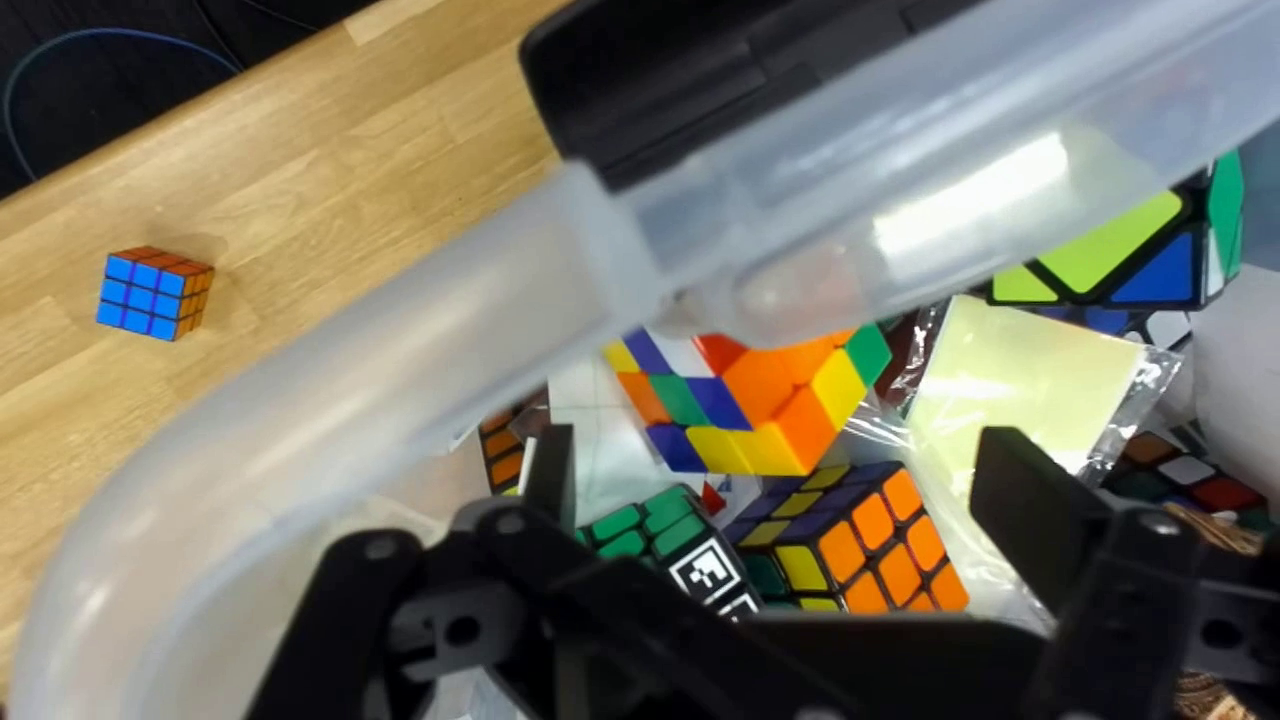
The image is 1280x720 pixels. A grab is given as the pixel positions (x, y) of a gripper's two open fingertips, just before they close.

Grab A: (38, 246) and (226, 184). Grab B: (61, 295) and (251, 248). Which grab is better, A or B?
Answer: B

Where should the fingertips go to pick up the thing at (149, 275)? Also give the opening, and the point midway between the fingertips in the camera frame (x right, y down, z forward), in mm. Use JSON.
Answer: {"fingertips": [[97, 270], [231, 308]], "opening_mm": 52, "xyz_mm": [-201, -31, 312]}

